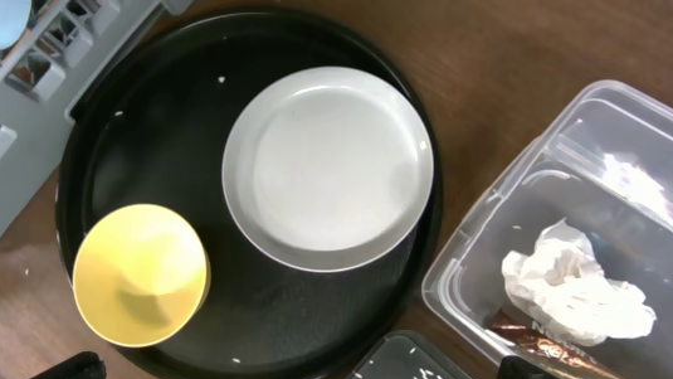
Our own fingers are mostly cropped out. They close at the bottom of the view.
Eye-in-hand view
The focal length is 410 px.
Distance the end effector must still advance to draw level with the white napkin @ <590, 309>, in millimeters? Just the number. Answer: 173
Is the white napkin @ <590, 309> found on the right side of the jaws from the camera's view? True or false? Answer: true
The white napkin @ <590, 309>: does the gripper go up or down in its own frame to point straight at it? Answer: down
